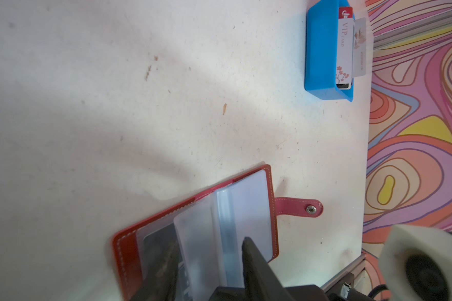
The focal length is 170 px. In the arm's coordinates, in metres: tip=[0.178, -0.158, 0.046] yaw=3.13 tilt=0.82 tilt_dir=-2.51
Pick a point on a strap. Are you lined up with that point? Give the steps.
Strap: pixel (298, 207)
Going straight down, the gripper lands at: (179, 230)
Gap right in the image ~ 0.141 m
Gap up in the image ~ -0.010 m (measured parallel to the ground, though from here the point appears above the landing spot)
Image right, in the arm's axes = (cos(yaw), sin(yaw)) = (cos(3.13), sin(3.13)) = (-1.000, 0.012)
Image up, in the arm's axes = (-sin(yaw), cos(yaw)) = (-0.012, -1.000)
Move = gap right * image right + gap up * image up = 0.141 * (-1.000, 0.012) + (-0.010) * (-0.012, -1.000) = (-0.141, 0.012) m
New position = tip + move = (0.178, -0.158) + (-0.141, 0.012) = (0.037, -0.146) m
Distance to move = sqrt((-0.141)**2 + 0.012**2) = 0.142 m
Lined up (within 0.02 m)? 0.142 >= 0.02, so no
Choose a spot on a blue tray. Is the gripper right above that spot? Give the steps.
Blue tray: pixel (322, 16)
Going straight down, the gripper lands at: (179, 230)
Gap right in the image ~ 0.207 m
Gap up in the image ~ 0.218 m
Image right, in the arm's axes = (cos(yaw), sin(yaw)) = (cos(3.13), sin(3.13)) = (-1.000, 0.012)
Image up, in the arm's axes = (-sin(yaw), cos(yaw)) = (-0.012, -1.000)
Move = gap right * image right + gap up * image up = 0.207 * (-1.000, 0.012) + 0.218 * (-0.012, -1.000) = (-0.210, -0.216) m
New position = tip + move = (0.178, -0.158) + (-0.210, -0.216) = (-0.032, -0.374) m
Distance to move = sqrt((-0.210)**2 + (-0.216)**2) = 0.301 m
Lined up (within 0.02 m)? 0.301 >= 0.02, so no
